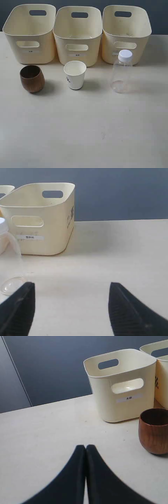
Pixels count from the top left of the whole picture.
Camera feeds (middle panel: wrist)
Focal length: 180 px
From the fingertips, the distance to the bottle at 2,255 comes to 25 cm.
